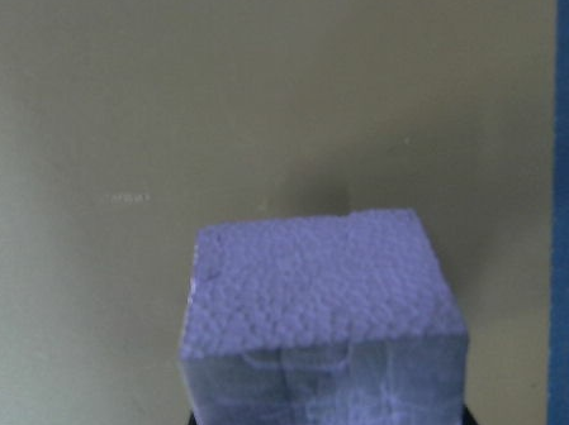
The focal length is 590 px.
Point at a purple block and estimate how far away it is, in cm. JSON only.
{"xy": [323, 338], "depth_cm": 11.2}
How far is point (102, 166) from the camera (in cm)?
17.3
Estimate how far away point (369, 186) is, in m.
0.176
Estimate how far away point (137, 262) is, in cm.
18.6
